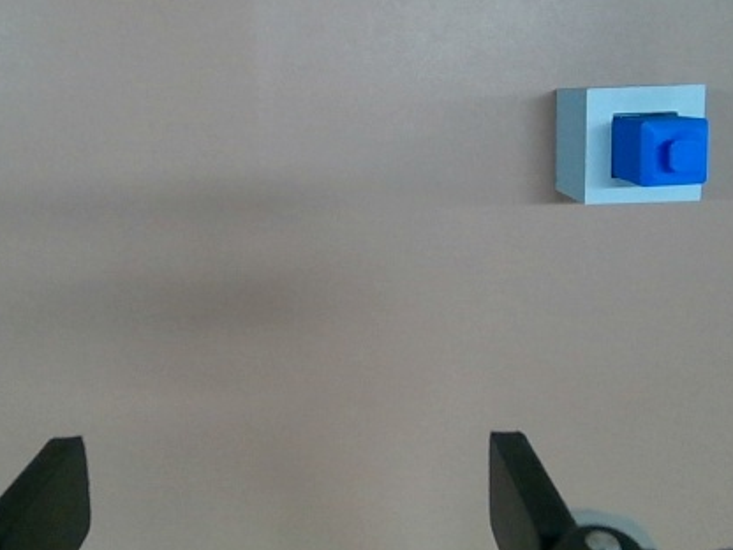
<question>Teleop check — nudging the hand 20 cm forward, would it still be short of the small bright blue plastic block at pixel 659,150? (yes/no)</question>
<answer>yes</answer>
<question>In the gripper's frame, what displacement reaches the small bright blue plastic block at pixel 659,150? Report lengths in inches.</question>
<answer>right: 9.1, up: 1.8 and forward: 12.6</answer>
